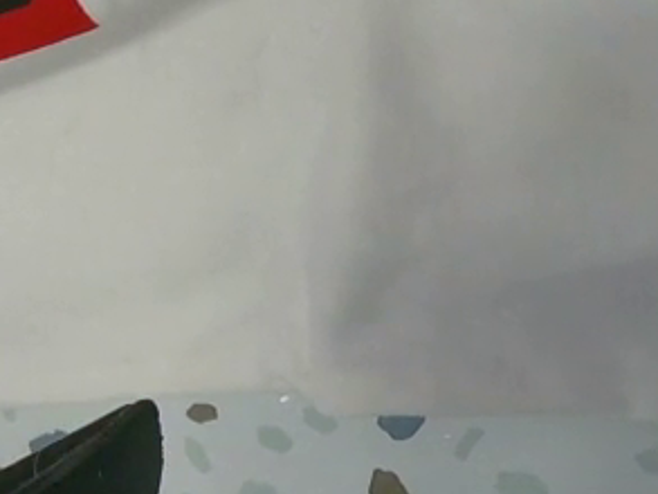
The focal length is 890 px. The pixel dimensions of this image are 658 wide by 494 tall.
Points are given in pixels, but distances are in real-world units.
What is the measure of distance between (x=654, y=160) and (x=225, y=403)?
5.11 inches

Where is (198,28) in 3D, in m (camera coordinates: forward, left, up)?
(0.213, 0.029, 0.050)

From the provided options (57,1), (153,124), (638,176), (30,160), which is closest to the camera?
(638,176)

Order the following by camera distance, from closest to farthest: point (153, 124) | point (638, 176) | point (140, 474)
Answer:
point (140, 474), point (638, 176), point (153, 124)

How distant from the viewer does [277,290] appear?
22.4 centimetres

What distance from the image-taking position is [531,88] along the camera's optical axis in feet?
0.600

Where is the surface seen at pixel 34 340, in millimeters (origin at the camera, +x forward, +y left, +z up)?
(264, 84, -27)

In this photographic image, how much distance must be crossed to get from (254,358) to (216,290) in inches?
0.79

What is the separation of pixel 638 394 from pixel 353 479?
0.263 feet

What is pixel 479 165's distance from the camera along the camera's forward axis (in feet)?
0.630

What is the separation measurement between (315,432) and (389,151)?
3.11 inches

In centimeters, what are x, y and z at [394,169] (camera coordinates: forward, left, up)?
(20.1, -1.5, 1.7)

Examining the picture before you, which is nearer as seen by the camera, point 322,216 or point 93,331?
point 322,216

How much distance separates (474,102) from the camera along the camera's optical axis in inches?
7.43

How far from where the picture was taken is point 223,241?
22.6 cm

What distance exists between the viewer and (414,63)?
192 millimetres

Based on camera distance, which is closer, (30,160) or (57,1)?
(57,1)

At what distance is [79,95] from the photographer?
9.14 inches

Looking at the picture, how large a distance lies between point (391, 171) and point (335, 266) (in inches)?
1.11

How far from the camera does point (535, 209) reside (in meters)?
0.189

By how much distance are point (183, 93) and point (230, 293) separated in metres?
0.051

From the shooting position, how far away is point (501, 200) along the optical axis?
192 mm
